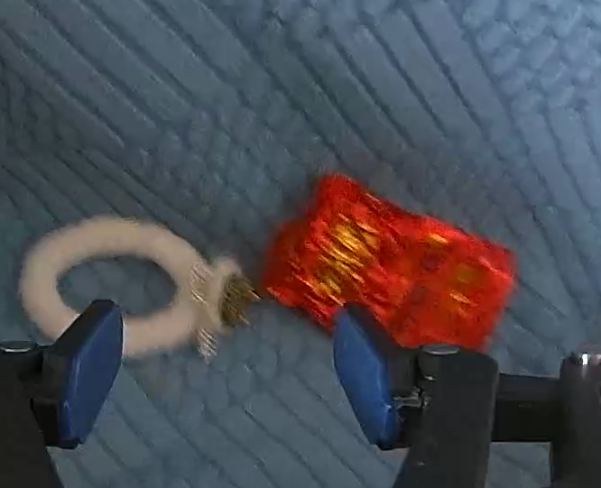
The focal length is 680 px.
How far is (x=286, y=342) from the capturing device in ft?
0.87

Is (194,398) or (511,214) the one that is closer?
(194,398)

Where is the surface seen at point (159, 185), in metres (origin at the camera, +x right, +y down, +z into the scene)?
(-0.052, -0.022, 0.248)

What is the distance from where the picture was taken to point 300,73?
216 mm

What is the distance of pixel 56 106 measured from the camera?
21.1cm

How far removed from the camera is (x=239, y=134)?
0.769 feet

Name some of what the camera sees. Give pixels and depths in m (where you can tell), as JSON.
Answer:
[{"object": "red packet", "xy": [389, 279], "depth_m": 0.278}, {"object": "white ring", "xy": [105, 283]}]

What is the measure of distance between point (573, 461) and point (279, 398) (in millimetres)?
186

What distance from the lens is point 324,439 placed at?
0.25 meters

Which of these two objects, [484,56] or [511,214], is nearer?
[484,56]

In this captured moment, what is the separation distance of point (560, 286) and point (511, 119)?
0.11 meters

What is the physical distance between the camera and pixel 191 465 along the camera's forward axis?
0.23 metres

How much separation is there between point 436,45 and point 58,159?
13.7 centimetres

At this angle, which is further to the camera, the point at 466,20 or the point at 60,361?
the point at 466,20

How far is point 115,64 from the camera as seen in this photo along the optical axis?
7.94 inches

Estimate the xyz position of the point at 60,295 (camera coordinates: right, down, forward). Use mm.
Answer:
(-87, 20, 239)

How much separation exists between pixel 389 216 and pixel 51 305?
13.4 centimetres

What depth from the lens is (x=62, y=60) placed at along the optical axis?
0.20m
